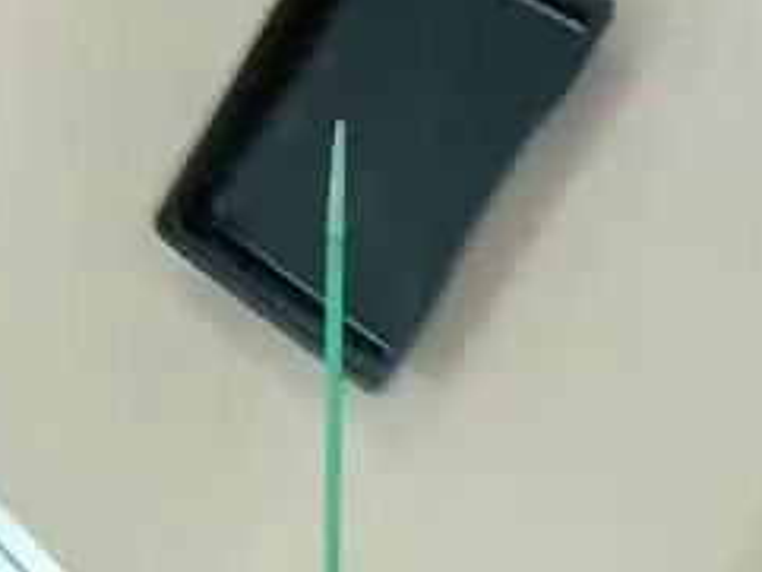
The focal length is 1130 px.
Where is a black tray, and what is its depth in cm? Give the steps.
Location: (422, 30)
Edge pixels: (250, 54), (491, 192)
Size in pixels = √((491 − 250)² + (192 − 54)²) = 278 px
Actual size ≈ 12.4 cm
Depth = focal length × actual size ÷ size in pixels = 1130 × 12.4 ÷ 278 = 50.4 cm
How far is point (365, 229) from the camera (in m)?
0.498
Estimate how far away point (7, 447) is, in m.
0.598
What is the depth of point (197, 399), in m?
0.540
